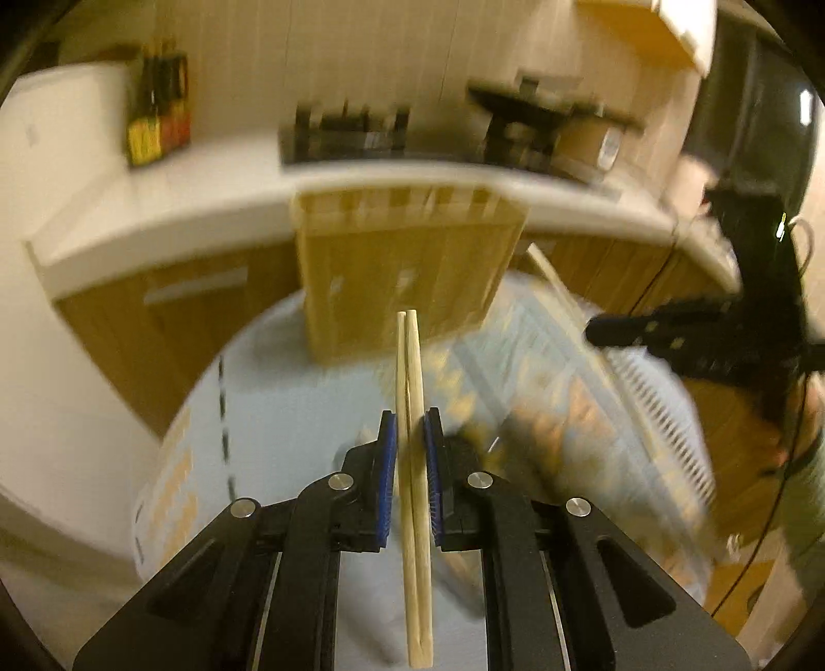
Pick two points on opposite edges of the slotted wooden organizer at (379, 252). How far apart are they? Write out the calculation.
Actual size ≈ 14.5 cm
Edge pixels: (404, 186), (424, 341)
Apparent size = sqrt((424 - 404)^2 + (341 - 186)^2) = 156 px
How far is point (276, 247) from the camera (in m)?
0.317
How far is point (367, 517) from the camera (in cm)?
6.9
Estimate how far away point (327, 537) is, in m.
0.057
